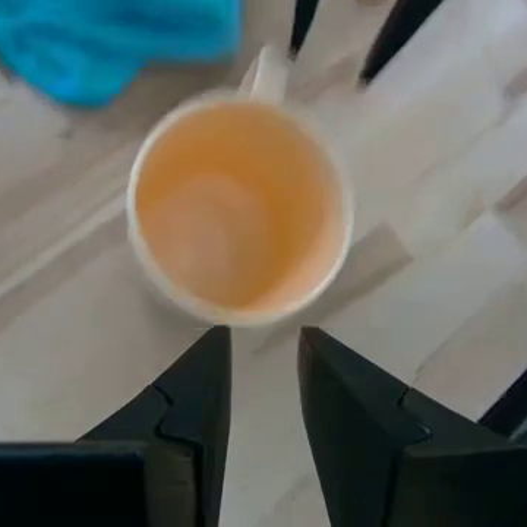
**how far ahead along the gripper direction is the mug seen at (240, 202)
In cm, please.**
17.1 centimeters.

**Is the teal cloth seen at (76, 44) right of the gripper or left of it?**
Left.

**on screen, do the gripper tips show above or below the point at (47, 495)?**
Above.

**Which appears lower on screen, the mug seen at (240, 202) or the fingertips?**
The fingertips.

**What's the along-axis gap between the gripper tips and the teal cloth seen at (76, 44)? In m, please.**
0.172 meters.

